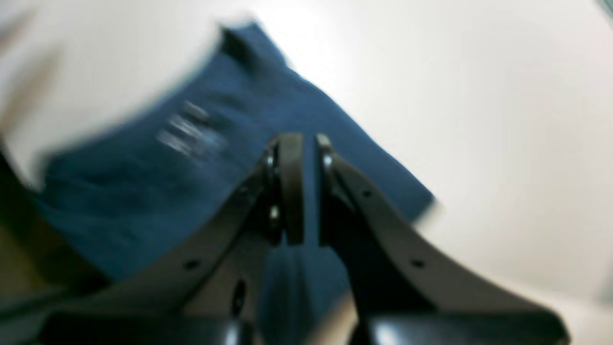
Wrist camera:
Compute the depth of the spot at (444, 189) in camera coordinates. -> 0.239 meters
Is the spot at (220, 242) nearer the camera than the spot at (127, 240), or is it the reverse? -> the spot at (220, 242)
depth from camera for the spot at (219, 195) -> 0.198 meters
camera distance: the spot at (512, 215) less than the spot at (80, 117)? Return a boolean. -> false
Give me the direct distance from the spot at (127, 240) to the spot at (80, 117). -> 0.098 meters
